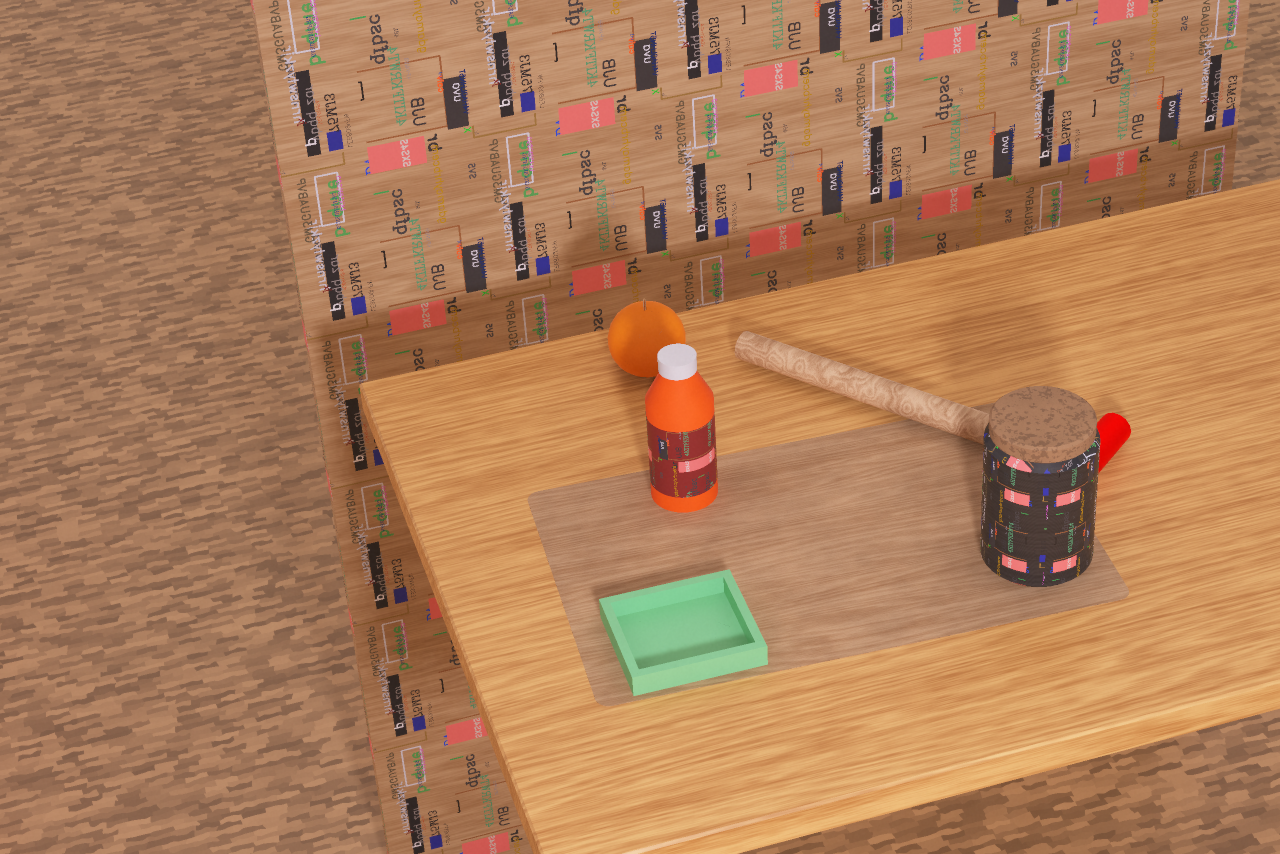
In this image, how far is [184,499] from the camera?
3561mm

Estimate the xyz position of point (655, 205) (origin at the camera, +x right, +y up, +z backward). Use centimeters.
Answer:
(1.5, 21.3, -253.8)

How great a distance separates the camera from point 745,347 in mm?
2218

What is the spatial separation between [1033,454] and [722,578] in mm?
254

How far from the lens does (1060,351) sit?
2.22m

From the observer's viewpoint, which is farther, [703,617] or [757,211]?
[757,211]

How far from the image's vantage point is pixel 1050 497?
1.93 meters

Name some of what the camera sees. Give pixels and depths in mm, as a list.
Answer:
- tray (682, 632): 1962 mm
- jar (1039, 486): 1920 mm

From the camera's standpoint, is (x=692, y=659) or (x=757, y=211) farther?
(x=757, y=211)

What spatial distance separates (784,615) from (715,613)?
0.05 metres

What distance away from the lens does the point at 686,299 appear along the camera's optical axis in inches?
102.89

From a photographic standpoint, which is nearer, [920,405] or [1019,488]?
[1019,488]

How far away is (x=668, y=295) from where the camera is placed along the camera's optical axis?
2.60 metres

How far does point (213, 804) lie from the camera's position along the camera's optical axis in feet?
10.16

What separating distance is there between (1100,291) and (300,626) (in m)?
1.39

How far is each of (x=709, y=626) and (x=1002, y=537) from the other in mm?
228

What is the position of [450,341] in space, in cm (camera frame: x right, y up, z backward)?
(-18.4, 8.3, -255.7)

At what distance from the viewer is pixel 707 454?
6.744 ft
